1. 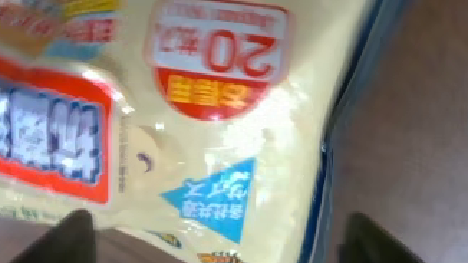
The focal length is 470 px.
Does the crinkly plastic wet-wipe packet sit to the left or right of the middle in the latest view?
Left.
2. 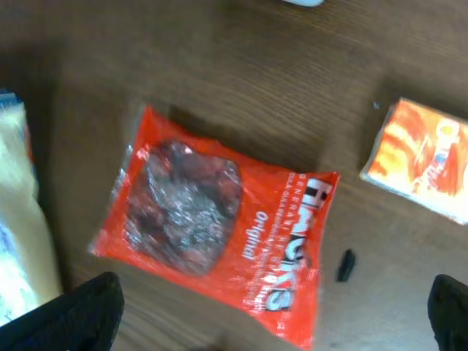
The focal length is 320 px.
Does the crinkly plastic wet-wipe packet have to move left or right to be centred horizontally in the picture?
Left.
